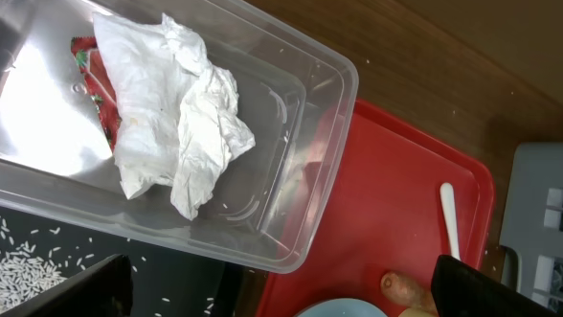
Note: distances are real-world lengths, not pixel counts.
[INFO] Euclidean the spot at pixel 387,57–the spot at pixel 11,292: 18.2 inches
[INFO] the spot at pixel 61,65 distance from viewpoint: 10.9 inches
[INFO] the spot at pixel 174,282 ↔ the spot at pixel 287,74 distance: 9.6 inches
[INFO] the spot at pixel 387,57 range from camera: 15.8 inches
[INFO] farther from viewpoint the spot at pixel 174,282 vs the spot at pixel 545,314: the spot at pixel 174,282
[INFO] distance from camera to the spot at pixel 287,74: 13.5 inches
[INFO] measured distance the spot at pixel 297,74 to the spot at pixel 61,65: 8.8 inches
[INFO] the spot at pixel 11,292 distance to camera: 10.3 inches
